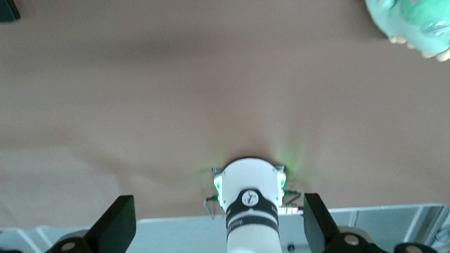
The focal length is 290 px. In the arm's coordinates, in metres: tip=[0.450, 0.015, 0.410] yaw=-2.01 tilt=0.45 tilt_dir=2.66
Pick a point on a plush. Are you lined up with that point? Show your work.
Plush: at (420, 5)
Spot straight below the gripper: (233, 6)
Offset right in the image ≈ 0.243 m
Offset up in the image ≈ 0.039 m
Image right, in the arm's axes = (cos(yaw), sin(yaw)) = (cos(-2.01), sin(-2.01)) = (-0.425, -0.905)
Image up, in the arm's axes = (-sin(yaw), cos(yaw)) = (0.905, -0.425)
Move = offset right × image right + offset up × image up = 0.243 × (-0.425, -0.905) + 0.039 × (0.905, -0.425) = (-0.068, -0.236) m
Goal = tip + move = (0.450, 0.015) + (-0.068, -0.236) = (0.382, -0.221) m
Distance to move = √((-0.068)² + (-0.236)²) = 0.246 m
Lined up (within 0.02 m)? 0.246 ≥ 0.02, so no
